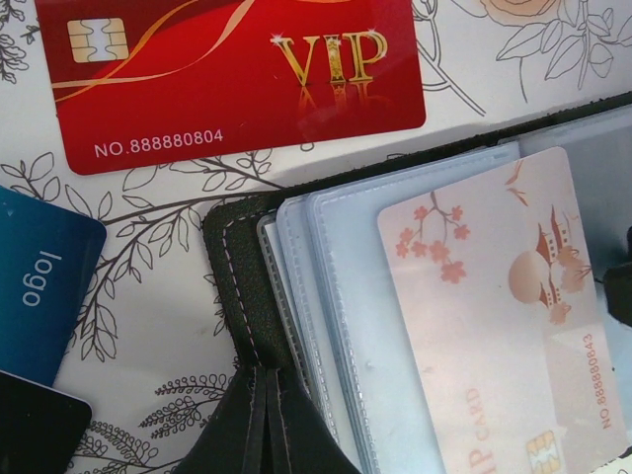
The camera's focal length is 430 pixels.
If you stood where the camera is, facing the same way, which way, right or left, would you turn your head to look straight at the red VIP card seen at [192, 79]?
left
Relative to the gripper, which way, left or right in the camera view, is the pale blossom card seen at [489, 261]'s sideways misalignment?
right
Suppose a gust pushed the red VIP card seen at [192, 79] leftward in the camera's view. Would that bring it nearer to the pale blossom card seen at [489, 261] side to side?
no
